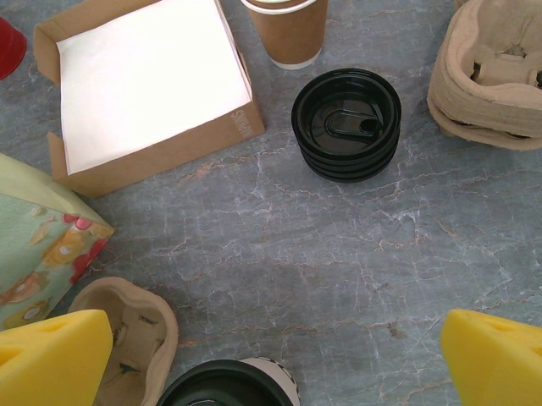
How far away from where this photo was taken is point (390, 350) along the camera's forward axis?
272mm

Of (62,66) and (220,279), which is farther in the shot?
(62,66)

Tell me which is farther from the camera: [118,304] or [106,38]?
[106,38]

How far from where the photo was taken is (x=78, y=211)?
0.298 meters

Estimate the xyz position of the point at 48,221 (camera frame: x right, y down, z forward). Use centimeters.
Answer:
(-18.2, 1.7, 26.5)

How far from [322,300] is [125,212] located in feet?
0.729

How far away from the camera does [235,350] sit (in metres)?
0.293

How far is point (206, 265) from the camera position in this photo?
1.050 feet

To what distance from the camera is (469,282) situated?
277 mm

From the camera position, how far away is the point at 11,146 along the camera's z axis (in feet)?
1.327

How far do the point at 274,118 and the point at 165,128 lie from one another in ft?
0.373

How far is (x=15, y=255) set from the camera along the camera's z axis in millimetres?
258

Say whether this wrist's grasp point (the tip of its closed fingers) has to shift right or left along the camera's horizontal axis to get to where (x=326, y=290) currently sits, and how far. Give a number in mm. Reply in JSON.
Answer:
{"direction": "right", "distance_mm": 46}

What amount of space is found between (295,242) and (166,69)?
0.233 metres

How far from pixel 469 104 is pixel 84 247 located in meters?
0.352

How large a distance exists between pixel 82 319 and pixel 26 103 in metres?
0.460

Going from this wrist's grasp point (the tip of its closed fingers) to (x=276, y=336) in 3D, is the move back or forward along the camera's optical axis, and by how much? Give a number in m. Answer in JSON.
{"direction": "forward", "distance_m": 0.197}

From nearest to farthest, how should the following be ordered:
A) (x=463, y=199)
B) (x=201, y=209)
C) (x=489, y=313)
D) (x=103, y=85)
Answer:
(x=489, y=313) < (x=463, y=199) < (x=201, y=209) < (x=103, y=85)

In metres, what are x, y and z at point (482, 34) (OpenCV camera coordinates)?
(0.167, -0.134, 0.264)

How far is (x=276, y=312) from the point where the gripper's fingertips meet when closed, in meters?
0.214

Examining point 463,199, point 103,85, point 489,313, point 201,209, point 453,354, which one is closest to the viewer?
point 453,354

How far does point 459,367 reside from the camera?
0.280ft

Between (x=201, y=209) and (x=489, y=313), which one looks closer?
(x=489, y=313)

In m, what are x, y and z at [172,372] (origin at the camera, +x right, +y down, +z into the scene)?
(-0.092, 0.156, 0.297)

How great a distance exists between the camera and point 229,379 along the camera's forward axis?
18.1 cm

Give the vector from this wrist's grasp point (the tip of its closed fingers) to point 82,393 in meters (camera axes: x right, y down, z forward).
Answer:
(-0.048, 0.013, -0.012)

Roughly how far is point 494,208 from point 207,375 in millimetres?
271
